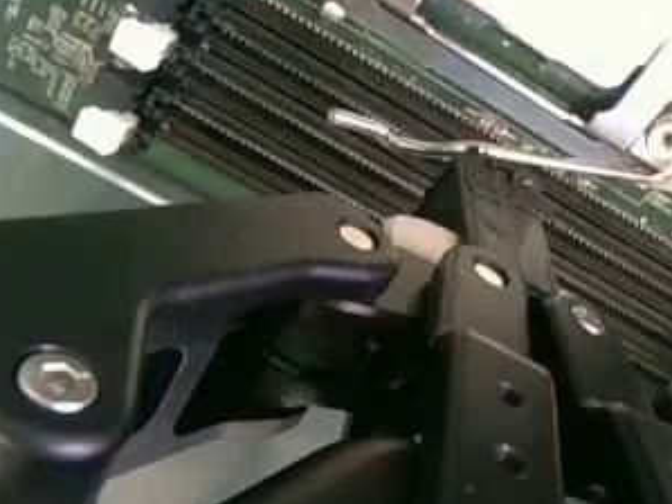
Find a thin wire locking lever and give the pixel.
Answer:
[405,142]

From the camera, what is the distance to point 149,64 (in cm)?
16.3

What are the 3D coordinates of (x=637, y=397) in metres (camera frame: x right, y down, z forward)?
(0.037, 0.018, 0.107)

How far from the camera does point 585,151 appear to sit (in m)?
0.177

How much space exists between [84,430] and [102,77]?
0.362 feet

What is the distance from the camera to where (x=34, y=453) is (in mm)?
66

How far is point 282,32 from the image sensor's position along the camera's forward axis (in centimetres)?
17.1

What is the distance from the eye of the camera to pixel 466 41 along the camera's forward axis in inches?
6.58

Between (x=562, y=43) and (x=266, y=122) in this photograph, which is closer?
(x=562, y=43)

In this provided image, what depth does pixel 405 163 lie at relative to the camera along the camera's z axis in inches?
7.26

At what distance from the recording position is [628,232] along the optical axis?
0.607ft

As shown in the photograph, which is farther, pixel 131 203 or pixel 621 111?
pixel 131 203

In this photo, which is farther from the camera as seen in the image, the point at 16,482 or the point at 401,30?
the point at 401,30

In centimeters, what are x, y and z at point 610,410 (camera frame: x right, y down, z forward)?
(3.1, 1.8, 9.9)

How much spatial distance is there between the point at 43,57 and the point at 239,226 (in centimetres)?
10.4

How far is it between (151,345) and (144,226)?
14 millimetres

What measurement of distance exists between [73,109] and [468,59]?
8.4 cm

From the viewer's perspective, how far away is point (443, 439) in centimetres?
8.0
